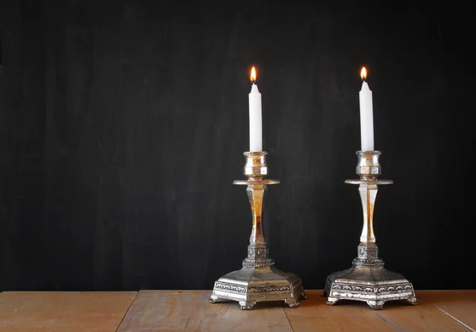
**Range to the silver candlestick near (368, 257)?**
The depth is 135.0 cm.

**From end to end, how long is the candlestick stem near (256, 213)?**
Estimated 9.4 cm.

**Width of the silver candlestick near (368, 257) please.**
12.2 cm or so.

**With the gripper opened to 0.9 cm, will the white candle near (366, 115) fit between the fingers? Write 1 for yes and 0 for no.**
0

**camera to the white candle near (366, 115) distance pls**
About 134.6 cm from the camera.

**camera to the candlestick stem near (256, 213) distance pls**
The candlestick stem near (256, 213) sits about 136.5 cm away.

